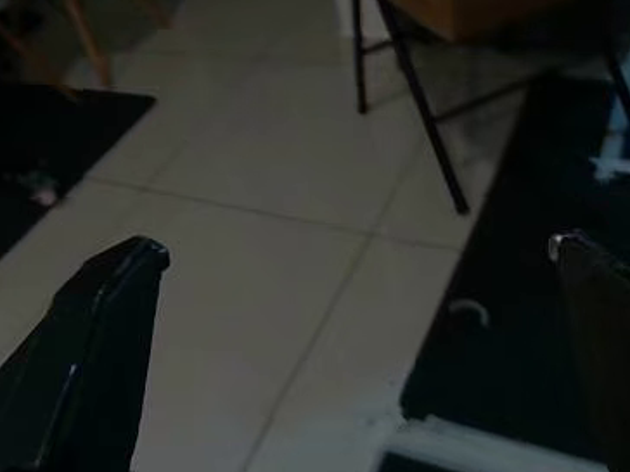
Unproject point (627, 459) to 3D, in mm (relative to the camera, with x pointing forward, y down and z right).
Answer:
(89, 27, 38)

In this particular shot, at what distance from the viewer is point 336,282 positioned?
1213 mm

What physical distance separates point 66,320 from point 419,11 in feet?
3.191

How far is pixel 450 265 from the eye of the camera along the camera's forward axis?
3.858 feet

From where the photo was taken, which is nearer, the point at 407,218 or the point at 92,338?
the point at 92,338

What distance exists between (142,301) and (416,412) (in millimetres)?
951

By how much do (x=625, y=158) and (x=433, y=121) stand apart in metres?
0.359

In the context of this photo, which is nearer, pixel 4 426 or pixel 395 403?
pixel 4 426

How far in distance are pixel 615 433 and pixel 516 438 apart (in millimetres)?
915

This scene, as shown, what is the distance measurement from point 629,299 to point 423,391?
965 mm

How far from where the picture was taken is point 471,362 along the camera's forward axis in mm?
1034

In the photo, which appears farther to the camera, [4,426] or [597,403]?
[597,403]

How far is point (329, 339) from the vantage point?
1.136 meters

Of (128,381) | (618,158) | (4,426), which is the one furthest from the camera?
(618,158)

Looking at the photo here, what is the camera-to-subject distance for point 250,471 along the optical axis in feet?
3.444

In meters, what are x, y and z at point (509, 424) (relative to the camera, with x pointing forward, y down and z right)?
(0.961, 0.246, 0.256)

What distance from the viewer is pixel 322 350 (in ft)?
3.699

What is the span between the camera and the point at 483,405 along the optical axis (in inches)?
38.88

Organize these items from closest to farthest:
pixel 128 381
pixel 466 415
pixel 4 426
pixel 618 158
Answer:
pixel 4 426 → pixel 128 381 → pixel 466 415 → pixel 618 158

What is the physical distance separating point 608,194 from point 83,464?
123.5 cm

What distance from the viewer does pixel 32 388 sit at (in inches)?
2.87

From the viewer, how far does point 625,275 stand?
88 mm

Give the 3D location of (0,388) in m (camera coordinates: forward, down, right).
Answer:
(0.076, 0.016, -0.033)
